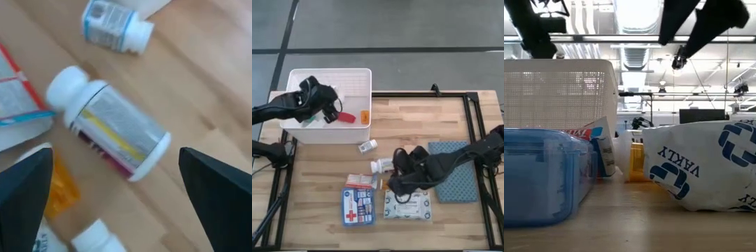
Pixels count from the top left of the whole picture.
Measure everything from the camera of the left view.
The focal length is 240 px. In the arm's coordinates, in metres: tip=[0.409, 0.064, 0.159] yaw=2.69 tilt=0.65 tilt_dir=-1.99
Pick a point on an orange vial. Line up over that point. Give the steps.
Orange vial: pixel (57, 194)
Where the gripper would land: (111, 179)
Gap right in the picture: about -0.057 m
Gap up in the picture: about -0.016 m
Picture right, in the arm's axes = (cos(yaw), sin(yaw)) = (cos(2.69), sin(2.69)) = (-0.900, 0.436)
Picture up, in the arm's axes = (-sin(yaw), cos(yaw)) = (-0.436, -0.900)
Move = gap right * picture right + gap up * picture up = -0.057 * (-0.900, 0.436) + (-0.016) * (-0.436, -0.900) = (0.058, -0.010) m
Target = tip + move = (0.409, 0.064) + (0.058, -0.010) = (0.467, 0.054) m
Length of the move = sqrt(0.058^2 + (-0.010)^2) = 0.059 m
Already lined up (within 0.02 m)? 0.059 >= 0.02, so no
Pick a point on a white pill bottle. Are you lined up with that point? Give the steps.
White pill bottle: pixel (109, 129)
Where the gripper would land: (111, 179)
Gap right in the picture: about -0.004 m
Gap up in the picture: about 0.043 m
Picture right, in the arm's axes = (cos(yaw), sin(yaw)) = (cos(2.69), sin(2.69)) = (-0.900, 0.436)
Picture up, in the arm's axes = (-sin(yaw), cos(yaw)) = (-0.436, -0.900)
Move = gap right * picture right + gap up * picture up = -0.004 * (-0.900, 0.436) + 0.043 * (-0.436, -0.900) = (-0.015, -0.040) m
Target = tip + move = (0.409, 0.064) + (-0.015, -0.040) = (0.394, 0.024) m
Length of the move = sqrt((-0.015)^2 + (-0.040)^2) = 0.043 m
Lined up (within 0.02 m)? 0.043 >= 0.02, so no
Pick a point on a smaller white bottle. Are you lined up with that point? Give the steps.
Smaller white bottle: pixel (116, 24)
Where the gripper would land: (111, 179)
Gap right in the picture: about 0.005 m
Gap up in the picture: about 0.171 m
Picture right, in the arm's axes = (cos(yaw), sin(yaw)) = (cos(2.69), sin(2.69)) = (-0.900, 0.436)
Picture up, in the arm's axes = (-sin(yaw), cos(yaw)) = (-0.436, -0.900)
Move = gap right * picture right + gap up * picture up = 0.005 * (-0.900, 0.436) + 0.171 * (-0.436, -0.900) = (-0.079, -0.152) m
Target = tip + move = (0.409, 0.064) + (-0.079, -0.152) = (0.330, -0.088) m
Length of the move = sqrt((-0.079)^2 + (-0.152)^2) = 0.171 m
Lined up (within 0.02 m)? 0.171 >= 0.02, so no
